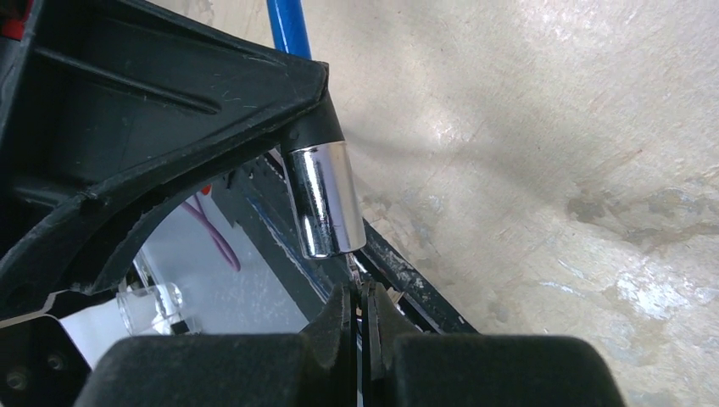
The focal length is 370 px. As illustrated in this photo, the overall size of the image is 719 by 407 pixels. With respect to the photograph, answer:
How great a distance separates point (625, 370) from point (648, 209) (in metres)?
0.081

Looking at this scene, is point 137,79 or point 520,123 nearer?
point 137,79

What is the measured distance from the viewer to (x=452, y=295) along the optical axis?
243mm

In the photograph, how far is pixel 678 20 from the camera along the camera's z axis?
0.442ft

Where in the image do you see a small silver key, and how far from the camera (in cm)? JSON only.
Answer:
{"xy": [353, 270], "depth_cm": 13.9}

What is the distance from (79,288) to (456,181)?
0.621 feet

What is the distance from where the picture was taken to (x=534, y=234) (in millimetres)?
194

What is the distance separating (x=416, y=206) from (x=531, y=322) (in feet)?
0.321

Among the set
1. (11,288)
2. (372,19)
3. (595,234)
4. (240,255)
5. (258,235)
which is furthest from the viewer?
(240,255)

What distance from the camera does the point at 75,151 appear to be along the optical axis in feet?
0.369

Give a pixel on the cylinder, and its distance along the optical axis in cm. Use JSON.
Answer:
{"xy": [321, 199], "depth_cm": 12.6}

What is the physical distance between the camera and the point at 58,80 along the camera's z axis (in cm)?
10.8

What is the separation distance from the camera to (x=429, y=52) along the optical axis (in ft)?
0.703

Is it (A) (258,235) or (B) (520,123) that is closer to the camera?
(B) (520,123)

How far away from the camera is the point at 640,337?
6.59 inches

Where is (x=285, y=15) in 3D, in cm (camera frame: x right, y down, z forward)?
(-2.9, -7.0, 13.2)

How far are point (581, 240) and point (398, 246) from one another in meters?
0.123

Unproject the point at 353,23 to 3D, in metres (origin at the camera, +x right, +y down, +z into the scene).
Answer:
(-0.008, -0.127, 0.252)

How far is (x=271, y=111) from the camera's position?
4.66 inches
